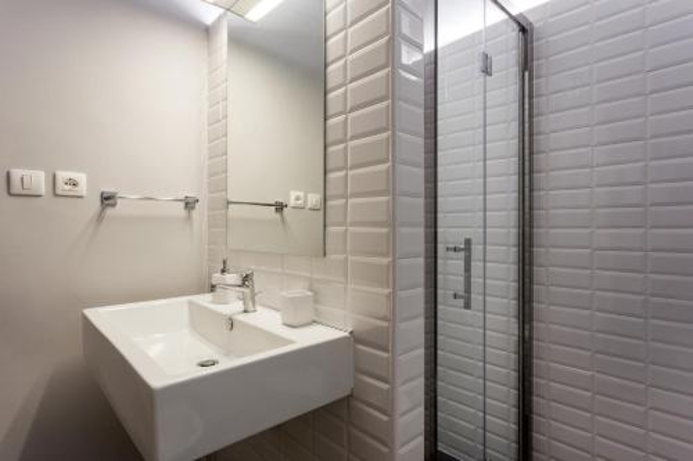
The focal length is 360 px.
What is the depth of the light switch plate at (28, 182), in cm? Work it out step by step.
Endpoints: (7, 182), (45, 182)
Actual size ≈ 13.4 cm
Size in pixels = 45 - 7 = 38 px
Distance from the camera = focal length × actual size / size in pixels = 360 × 13.4 / 38 = 126.9 cm
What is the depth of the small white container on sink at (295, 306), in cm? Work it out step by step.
Endpoints: (298, 289), (298, 327)
Actual size ≈ 11.3 cm
Size in pixels = 327 - 289 = 38 px
Distance from the camera = focal length × actual size / size in pixels = 360 × 11.3 / 38 = 107.1 cm
